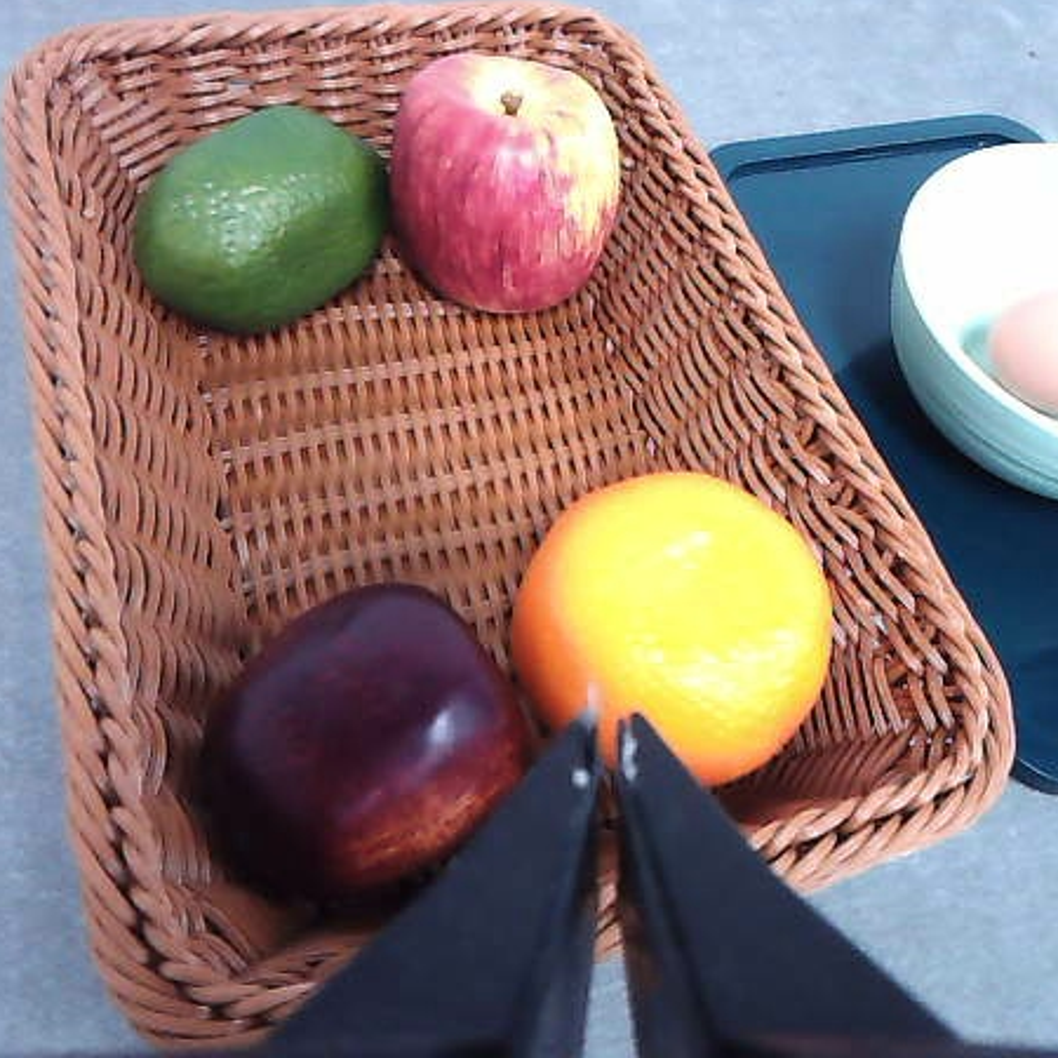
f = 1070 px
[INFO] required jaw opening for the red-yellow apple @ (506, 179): 7 cm
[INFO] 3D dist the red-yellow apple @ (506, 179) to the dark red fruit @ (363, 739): 17 cm
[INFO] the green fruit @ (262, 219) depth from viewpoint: 30 cm
